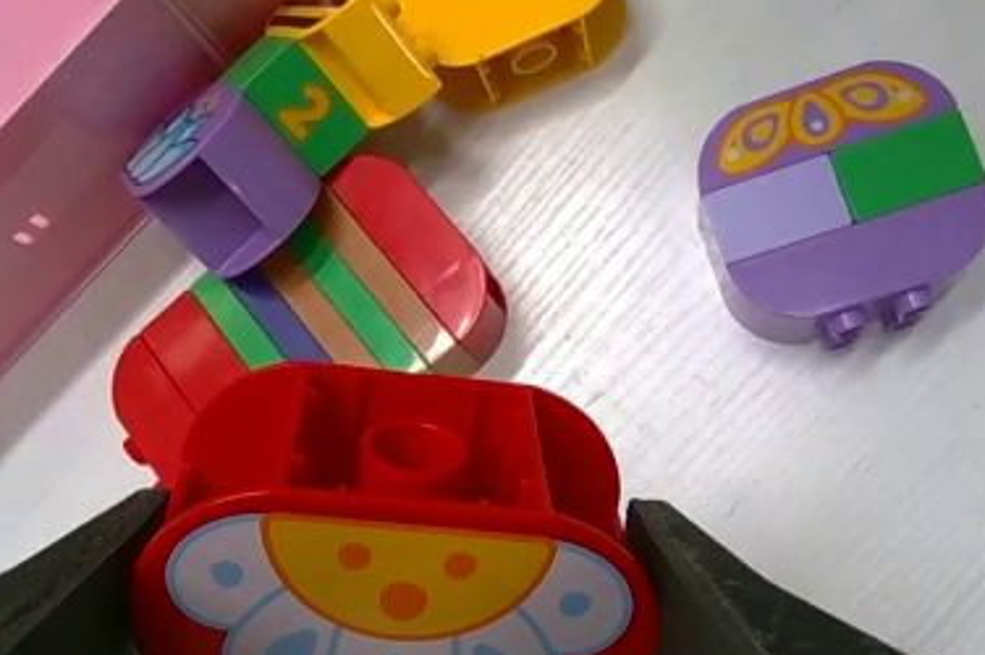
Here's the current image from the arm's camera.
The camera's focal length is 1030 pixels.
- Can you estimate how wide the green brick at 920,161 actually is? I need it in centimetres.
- roughly 1.9 centimetres
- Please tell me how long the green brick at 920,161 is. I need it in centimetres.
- roughly 3.2 centimetres
